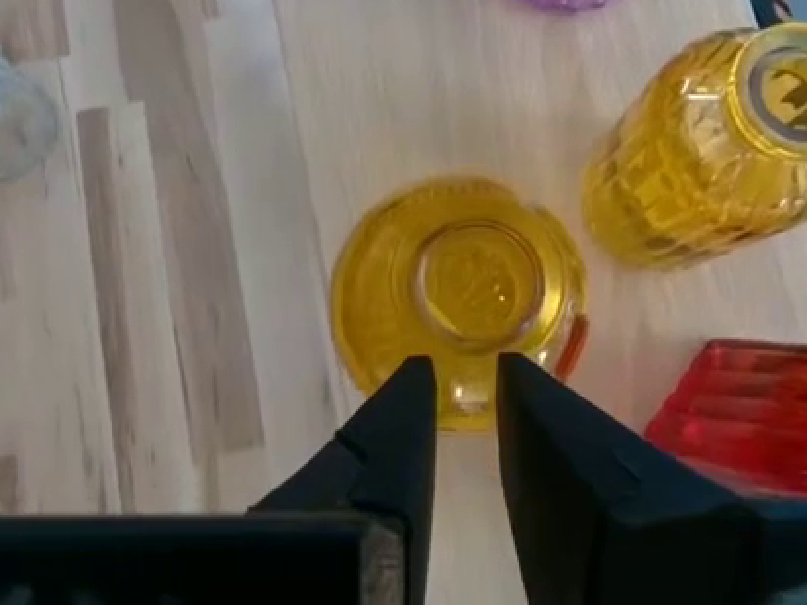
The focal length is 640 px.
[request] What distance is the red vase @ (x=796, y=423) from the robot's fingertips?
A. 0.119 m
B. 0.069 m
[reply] A. 0.119 m
